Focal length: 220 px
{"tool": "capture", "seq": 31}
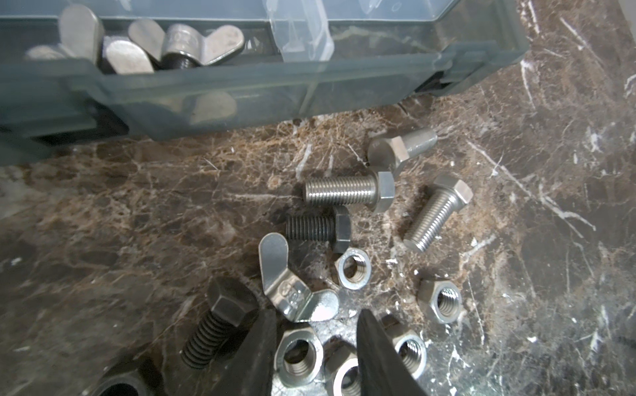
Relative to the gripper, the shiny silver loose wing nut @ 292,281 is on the left.
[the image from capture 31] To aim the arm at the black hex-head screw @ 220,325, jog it 4.1 cm to the left and 0.2 cm down.
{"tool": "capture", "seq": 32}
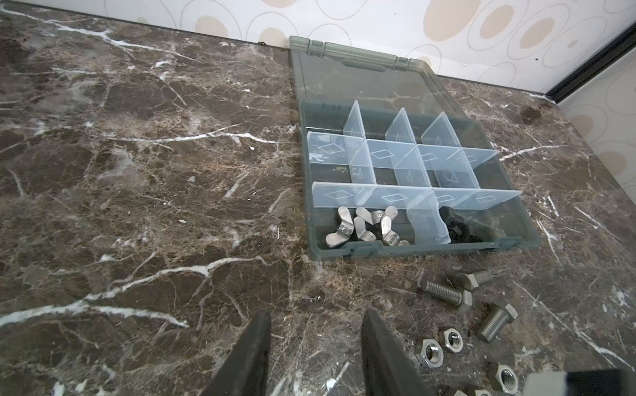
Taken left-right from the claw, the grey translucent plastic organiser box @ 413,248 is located 10.2 cm to the right.
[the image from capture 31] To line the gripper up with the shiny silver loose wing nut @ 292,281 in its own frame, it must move 0.5 cm up.
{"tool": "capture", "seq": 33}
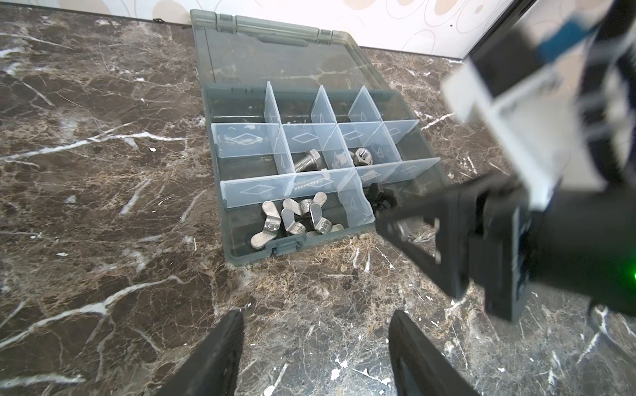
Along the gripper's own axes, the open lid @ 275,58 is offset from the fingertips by 6.9 cm to the left, 11.5 cm up and 38.4 cm forward.
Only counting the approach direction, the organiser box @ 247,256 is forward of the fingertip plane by 8.9 cm.
